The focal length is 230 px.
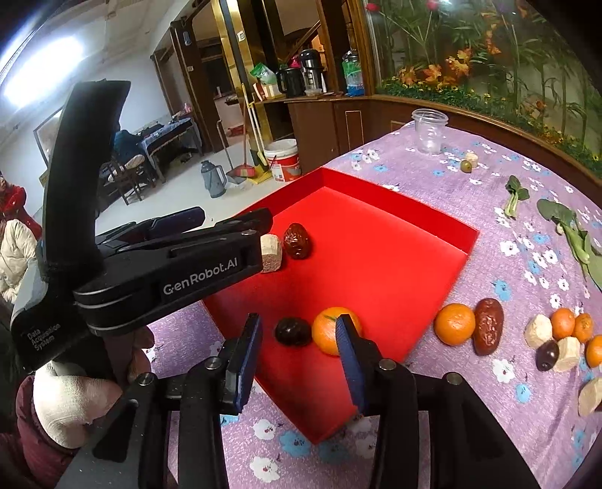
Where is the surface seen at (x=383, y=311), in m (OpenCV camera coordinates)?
(0.073, 0.044, 0.184)

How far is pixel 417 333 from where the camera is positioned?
0.162 metres

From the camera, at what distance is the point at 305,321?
0.177m

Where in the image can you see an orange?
(330, 334)

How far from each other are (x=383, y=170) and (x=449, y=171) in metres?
0.127

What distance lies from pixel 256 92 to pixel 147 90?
341.7 centimetres

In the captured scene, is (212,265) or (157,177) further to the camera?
(157,177)

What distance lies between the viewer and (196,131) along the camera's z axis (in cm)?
308.9

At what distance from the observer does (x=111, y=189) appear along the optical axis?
2852 mm

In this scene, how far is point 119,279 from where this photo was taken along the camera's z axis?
0.205 ft

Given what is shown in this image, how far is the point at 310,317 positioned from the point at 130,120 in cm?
491.6

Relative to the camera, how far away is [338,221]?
0.277 m

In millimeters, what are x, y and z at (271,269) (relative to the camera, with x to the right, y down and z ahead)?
(-26, 10, 236)

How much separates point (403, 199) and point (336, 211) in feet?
0.291

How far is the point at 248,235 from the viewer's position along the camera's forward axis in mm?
102

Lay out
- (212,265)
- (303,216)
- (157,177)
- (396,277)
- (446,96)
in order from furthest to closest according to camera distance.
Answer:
(157,177), (446,96), (303,216), (396,277), (212,265)

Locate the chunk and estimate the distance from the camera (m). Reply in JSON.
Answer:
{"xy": [271, 252], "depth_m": 0.224}

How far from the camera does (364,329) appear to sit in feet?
0.578

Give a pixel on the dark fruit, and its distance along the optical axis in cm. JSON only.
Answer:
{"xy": [292, 331], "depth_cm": 16.6}

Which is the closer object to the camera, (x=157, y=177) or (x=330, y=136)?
(x=330, y=136)
